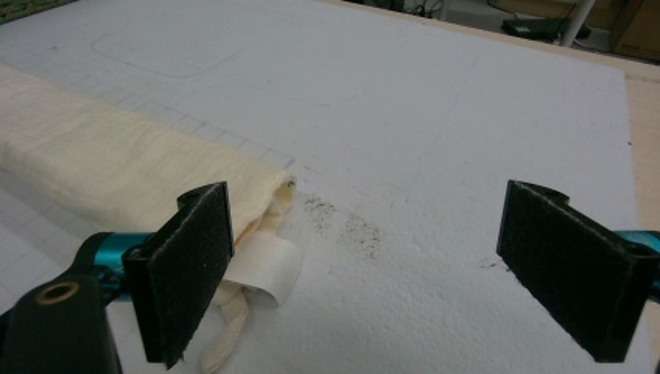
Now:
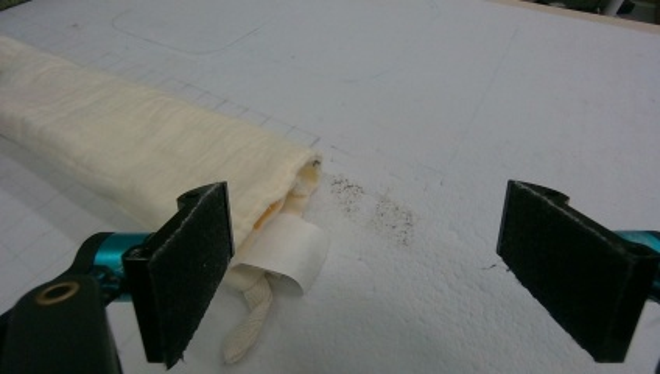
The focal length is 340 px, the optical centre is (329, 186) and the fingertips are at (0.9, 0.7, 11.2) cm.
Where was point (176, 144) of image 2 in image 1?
[159, 167]
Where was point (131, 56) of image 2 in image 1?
[111, 80]
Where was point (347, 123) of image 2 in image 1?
[320, 145]
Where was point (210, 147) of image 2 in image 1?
[190, 169]
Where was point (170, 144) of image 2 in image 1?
[153, 167]
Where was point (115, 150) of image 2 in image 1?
[97, 172]
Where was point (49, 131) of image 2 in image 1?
[33, 156]
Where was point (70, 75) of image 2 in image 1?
[51, 98]
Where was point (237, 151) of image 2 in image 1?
[217, 173]
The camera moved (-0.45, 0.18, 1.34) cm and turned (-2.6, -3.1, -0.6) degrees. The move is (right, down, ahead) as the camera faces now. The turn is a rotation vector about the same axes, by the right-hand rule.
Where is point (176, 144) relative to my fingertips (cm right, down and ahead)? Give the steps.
Match in image 1: (159, 167)
Lens distortion: small
Without the rotation = (159, 167) rotated by (2.6, 3.1, 0.6) degrees = (181, 150)
Disparity in y = 150 - 144 = 6 px, too small to triangulate
Depth ≈ 17.2 cm
Right of the camera = (x - centre x) · depth / focal length = (176 - 329) · 17.2 / 340 = -7.7 cm
Down from the camera = (y - centre y) · depth / focal length = (144 - 186) · 17.2 / 340 = -2.1 cm
From the fingertips = (right, down, depth) - fingertips = (-7.7, -2.1, 17.2) - (0.9, 0.7, 11.2) = (-8.6, -2.8, 6.0) cm
Between the fingers? no
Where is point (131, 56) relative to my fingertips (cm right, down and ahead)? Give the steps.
Match in image 1: (111, 80)
Lens distortion: small
Without the rotation = (111, 80) rotated by (2.6, 3.1, 0.6) degrees = (134, 64)
Disparity in y = 64 - 56 = 8 px, too small to triangulate
Depth ≈ 28.0 cm
Right of the camera ≈ -16.5 cm
Down from the camera ≈ -10.8 cm
From the fingertips = (right, down, depth) - fingertips = (-16.5, -10.8, 28.0) - (0.9, 0.7, 11.2) = (-17.4, -11.5, 16.8) cm
Between the fingers? no
